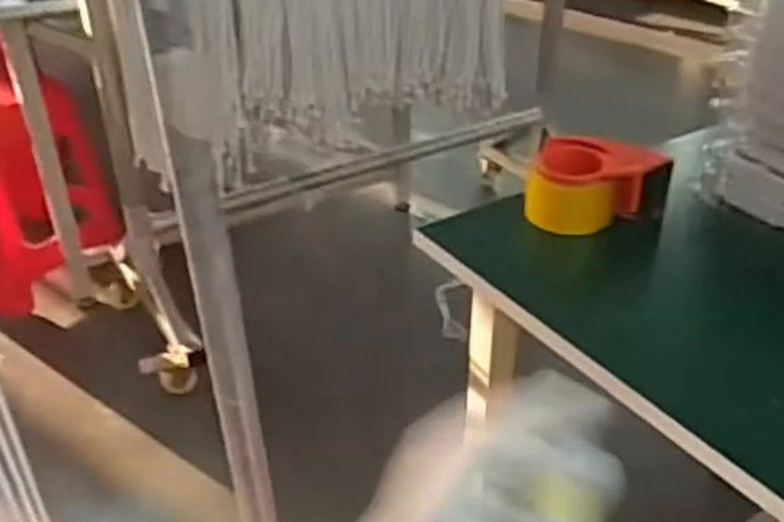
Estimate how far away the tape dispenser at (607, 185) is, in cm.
99.8
